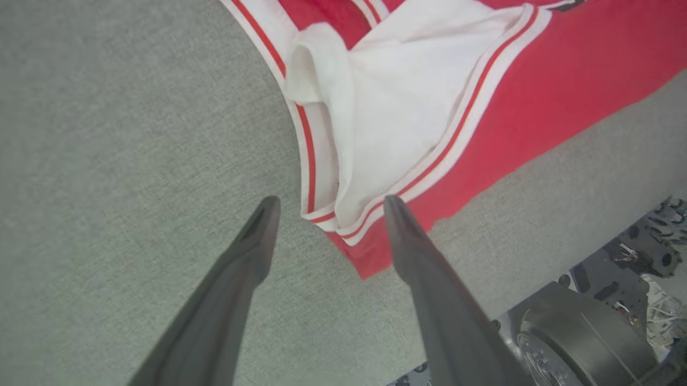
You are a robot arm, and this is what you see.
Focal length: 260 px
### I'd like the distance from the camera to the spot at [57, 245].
~145 millimeters

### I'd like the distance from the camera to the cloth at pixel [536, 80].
~158 millimeters

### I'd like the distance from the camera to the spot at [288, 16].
~142 millimeters

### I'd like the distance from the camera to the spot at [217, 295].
~65 millimeters

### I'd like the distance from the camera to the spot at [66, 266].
~147 millimeters

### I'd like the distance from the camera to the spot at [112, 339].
~155 millimeters

